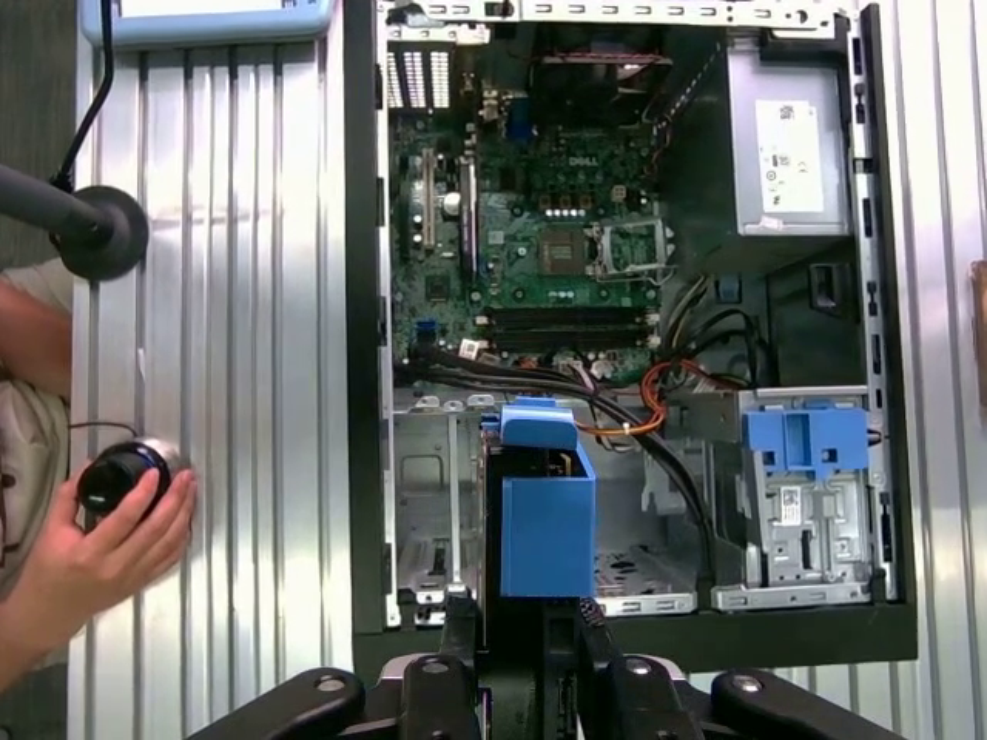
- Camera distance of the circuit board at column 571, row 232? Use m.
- 0.546 m
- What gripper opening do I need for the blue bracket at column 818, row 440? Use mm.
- 42 mm
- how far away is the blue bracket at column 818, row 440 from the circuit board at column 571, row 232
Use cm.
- 26.9 cm
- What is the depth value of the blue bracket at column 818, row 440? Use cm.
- 39.2 cm
